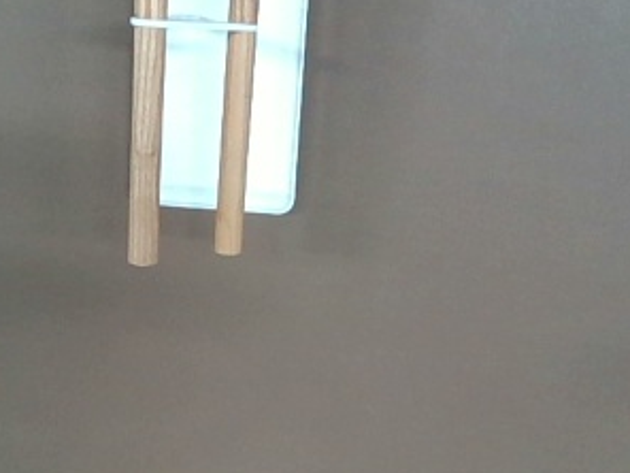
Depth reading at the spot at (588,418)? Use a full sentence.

The distance from the camera to the spot at (588,418) comes out to 58.0 cm.

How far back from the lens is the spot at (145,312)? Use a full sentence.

Along the camera's viewing axis, the spot at (145,312) is 56.2 cm out.

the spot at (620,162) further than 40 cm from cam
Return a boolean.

true

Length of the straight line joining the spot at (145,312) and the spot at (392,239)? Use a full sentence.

The spot at (145,312) and the spot at (392,239) sit about 17.5 cm from each other.

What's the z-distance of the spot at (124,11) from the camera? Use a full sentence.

The spot at (124,11) is at a depth of 51.2 cm.

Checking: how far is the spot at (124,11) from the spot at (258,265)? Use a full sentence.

distance from the spot at (124,11) to the spot at (258,265) is roughly 18.3 cm

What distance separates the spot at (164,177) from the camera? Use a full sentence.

The distance between the lens and the spot at (164,177) is 53.0 cm.

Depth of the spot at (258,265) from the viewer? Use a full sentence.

From where the picture was taken, the spot at (258,265) is about 55.3 cm away.

